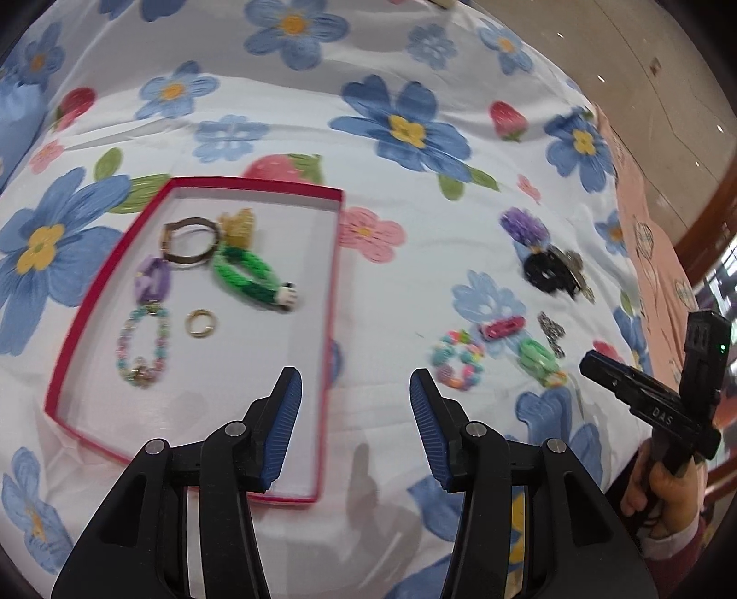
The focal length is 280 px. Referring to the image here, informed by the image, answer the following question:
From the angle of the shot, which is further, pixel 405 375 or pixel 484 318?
pixel 484 318

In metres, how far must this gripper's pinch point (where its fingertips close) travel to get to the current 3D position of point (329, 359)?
0.076

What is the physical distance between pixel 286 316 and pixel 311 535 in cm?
16.0

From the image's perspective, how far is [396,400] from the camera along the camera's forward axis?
0.197m

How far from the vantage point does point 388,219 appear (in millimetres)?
317

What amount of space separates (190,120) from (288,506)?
48.3 cm

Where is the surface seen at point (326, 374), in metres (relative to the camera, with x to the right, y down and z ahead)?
(-0.020, 0.051, 0.197)

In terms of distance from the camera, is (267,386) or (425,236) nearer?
(267,386)

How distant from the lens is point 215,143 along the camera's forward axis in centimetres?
32.6

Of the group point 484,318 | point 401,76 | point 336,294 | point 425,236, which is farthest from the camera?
point 401,76

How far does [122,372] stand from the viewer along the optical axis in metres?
0.157

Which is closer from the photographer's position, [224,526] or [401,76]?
[224,526]

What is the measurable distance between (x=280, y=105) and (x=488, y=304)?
430 mm

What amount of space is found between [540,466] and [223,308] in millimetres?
224

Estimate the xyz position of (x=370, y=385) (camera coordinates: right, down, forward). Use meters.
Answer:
(0.011, 0.059, 0.200)

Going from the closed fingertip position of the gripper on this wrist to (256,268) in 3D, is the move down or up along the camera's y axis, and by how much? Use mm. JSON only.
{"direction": "up", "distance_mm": 64}

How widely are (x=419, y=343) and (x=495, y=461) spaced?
17.4 centimetres

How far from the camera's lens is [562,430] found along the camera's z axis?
18.8cm

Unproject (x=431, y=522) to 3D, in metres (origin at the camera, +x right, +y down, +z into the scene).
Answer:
(0.049, 0.140, 0.137)

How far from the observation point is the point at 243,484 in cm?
6.0

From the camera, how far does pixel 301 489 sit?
14.7cm

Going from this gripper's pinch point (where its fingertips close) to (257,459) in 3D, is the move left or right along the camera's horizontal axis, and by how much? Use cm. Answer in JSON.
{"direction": "left", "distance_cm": 2.7}

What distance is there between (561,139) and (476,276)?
0.590m

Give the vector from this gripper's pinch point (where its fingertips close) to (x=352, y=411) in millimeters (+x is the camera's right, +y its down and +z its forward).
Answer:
(-2, 39, 54)

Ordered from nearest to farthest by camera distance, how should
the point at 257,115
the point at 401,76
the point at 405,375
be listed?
the point at 405,375, the point at 257,115, the point at 401,76

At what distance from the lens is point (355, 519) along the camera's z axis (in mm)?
140

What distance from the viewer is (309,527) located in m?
0.129
